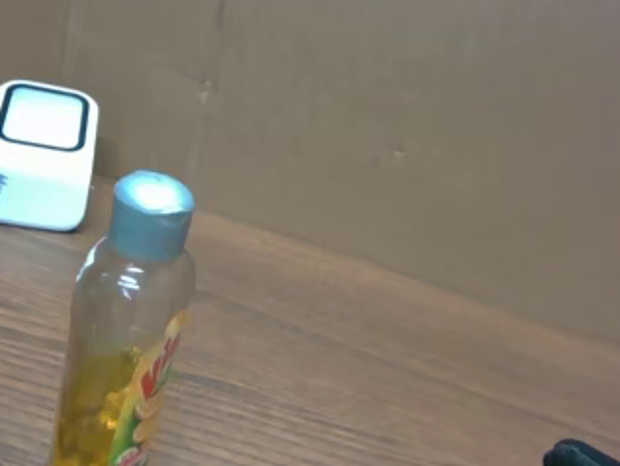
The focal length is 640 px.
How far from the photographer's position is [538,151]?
1.940 ft

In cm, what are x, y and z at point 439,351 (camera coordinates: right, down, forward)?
(10.3, 9.7, 53.2)

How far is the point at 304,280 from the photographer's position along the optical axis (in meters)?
0.570

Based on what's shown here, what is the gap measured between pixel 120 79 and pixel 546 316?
1.567ft

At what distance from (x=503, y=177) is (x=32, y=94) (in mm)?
430

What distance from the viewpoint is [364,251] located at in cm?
64.4

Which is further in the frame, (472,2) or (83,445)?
(472,2)

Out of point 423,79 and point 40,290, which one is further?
point 423,79

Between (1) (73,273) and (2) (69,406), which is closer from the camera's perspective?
(2) (69,406)

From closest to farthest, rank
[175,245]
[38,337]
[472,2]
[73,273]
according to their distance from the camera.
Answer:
[175,245] → [38,337] → [73,273] → [472,2]

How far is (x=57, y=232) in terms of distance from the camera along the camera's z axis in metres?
0.510

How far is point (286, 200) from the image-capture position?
635mm

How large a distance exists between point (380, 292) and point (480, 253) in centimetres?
10.9

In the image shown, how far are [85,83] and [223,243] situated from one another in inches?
8.52

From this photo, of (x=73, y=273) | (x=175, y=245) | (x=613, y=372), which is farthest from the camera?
(x=613, y=372)

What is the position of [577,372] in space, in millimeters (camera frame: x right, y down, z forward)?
(228, 121, 574)

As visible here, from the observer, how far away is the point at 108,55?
1.970ft

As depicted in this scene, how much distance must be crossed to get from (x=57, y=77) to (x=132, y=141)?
9.8cm

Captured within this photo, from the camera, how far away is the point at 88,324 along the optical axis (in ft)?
0.782

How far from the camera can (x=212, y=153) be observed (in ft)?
2.049

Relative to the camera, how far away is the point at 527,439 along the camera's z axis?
0.457m

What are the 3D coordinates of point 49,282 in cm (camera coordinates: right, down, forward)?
(-18.9, 3.6, 44.2)

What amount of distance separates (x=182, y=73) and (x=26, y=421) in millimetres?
377
